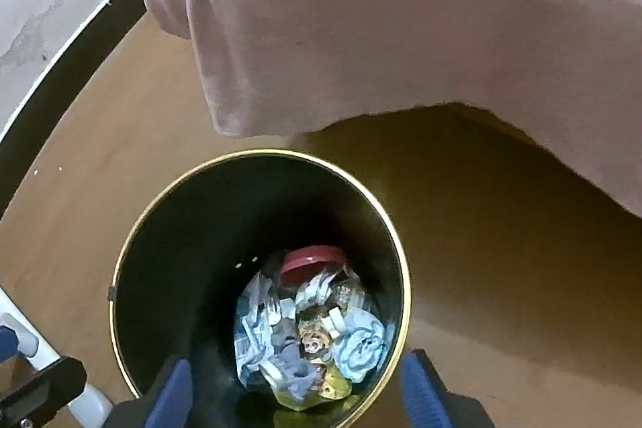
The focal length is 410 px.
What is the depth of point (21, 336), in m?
0.581
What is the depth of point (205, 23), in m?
0.281
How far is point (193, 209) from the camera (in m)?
0.371
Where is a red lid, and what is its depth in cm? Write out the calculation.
Position in the image: (301, 265)
Edges: (280, 273), (340, 248)
Size in the image = √((340 − 280)² + (273 − 248)²) = 65 px
True size ≈ 6.9 cm
Depth = focal length × true size / size in the image = 410 × 6.9 / 65 = 43.5 cm
